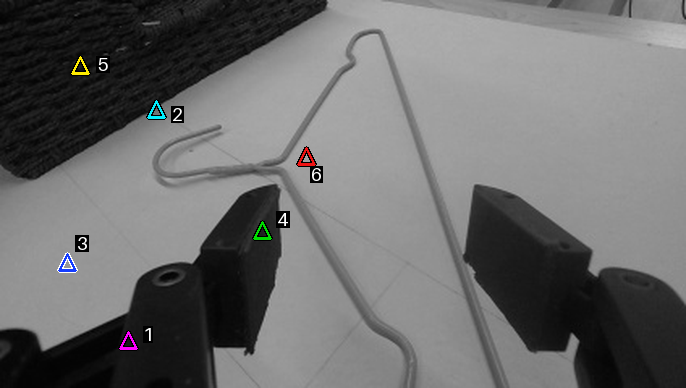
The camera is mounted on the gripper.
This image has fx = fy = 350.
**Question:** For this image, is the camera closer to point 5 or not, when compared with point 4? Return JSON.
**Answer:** {"estimate": false}

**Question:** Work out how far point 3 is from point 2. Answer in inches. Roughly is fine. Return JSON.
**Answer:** {"estimate_in": 7}

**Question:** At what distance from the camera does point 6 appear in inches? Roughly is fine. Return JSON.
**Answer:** {"estimate_in": 10}

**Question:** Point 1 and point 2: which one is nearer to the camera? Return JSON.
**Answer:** {"estimate": "point 1"}

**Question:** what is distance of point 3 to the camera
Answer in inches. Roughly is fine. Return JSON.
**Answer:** {"estimate_in": 9}

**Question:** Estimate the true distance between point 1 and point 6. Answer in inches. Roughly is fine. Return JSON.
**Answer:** {"estimate_in": 8}

